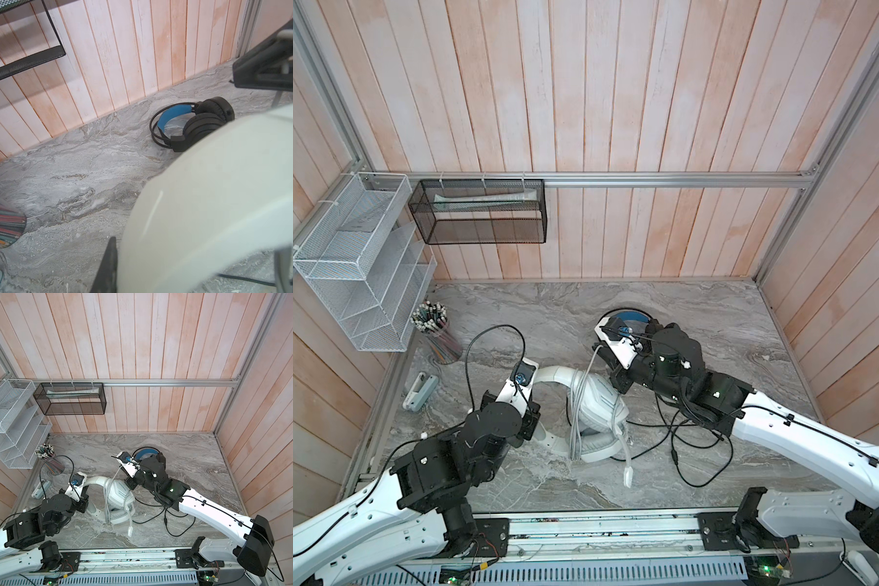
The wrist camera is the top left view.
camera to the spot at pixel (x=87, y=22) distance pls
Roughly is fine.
roughly 49 centimeters
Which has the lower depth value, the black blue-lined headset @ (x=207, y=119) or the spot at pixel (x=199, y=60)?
the black blue-lined headset @ (x=207, y=119)
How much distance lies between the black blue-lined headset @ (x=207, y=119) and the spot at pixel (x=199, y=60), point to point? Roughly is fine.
roughly 47 centimeters
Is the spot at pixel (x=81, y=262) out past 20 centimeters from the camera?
yes
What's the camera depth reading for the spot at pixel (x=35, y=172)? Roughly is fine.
roughly 49 centimeters
